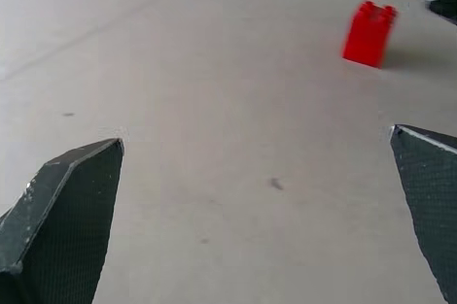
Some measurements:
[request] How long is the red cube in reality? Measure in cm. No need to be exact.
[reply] 5 cm
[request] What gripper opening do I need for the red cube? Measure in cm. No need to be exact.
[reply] 3 cm
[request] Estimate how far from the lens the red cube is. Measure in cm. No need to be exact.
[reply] 30 cm
